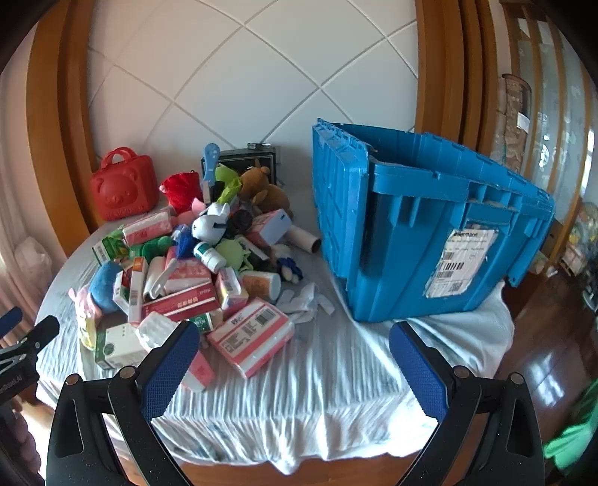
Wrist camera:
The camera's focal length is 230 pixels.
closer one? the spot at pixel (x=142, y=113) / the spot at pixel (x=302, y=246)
Pretty sure it's the spot at pixel (x=302, y=246).
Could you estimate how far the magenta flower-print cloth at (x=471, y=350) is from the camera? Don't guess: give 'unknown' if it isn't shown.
unknown
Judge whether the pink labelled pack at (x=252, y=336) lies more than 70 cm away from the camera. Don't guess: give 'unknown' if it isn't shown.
no
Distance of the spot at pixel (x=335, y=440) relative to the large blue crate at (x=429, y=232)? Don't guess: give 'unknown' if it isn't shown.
Looks like 38.6 cm.
